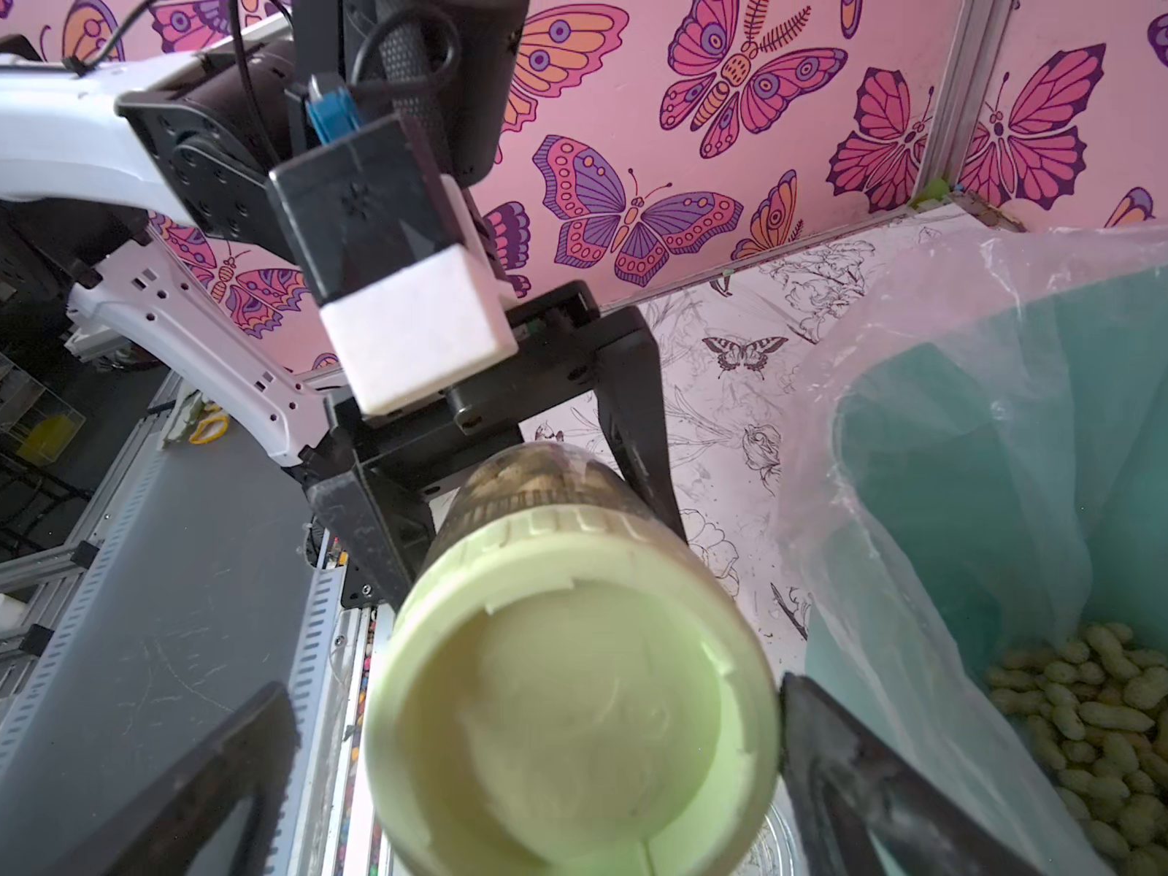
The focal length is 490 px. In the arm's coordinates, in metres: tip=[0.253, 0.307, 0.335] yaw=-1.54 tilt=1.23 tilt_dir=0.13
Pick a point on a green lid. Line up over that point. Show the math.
Green lid: pixel (571, 709)
Where the gripper would land: (536, 710)
Error right in the image ≈ 0.007 m
Error up in the image ≈ 0.000 m
Image right, in the arm's axes = (cos(yaw), sin(yaw)) = (cos(-1.54), sin(-1.54)) = (0.031, -1.000)
Image up, in the arm's axes = (-sin(yaw), cos(yaw)) = (1.000, 0.031)
Move = error right · image right + error up · image up = 0.007 · (0.031, -1.000) + 0.000 · (1.000, 0.031) = (0.000, -0.007) m
Target = tip + move = (0.253, 0.307) + (0.000, -0.007) = (0.253, 0.300) m
Distance to move = √(0.000² + (-0.007)²) = 0.007 m
Lined up before moving (within 0.02 m)? 0.007 < 0.02, so yes
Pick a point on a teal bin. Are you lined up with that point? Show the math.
Teal bin: pixel (1015, 497)
Where the gripper would land: (536, 710)
Error right in the image ≈ 0.188 m
Error up in the image ≈ 0.106 m
Image right, in the arm's axes = (cos(yaw), sin(yaw)) = (cos(-1.54), sin(-1.54)) = (0.031, -1.000)
Image up, in the arm's axes = (-sin(yaw), cos(yaw)) = (1.000, 0.031)
Move = error right · image right + error up · image up = 0.188 · (0.031, -1.000) + 0.106 · (1.000, 0.031) = (0.112, -0.185) m
Target = tip + move = (0.253, 0.307) + (0.112, -0.185) = (0.365, 0.122) m
Distance to move = √(0.112² + (-0.185)²) = 0.216 m
Lined up (within 0.02 m)? 0.216 ≥ 0.02, so no
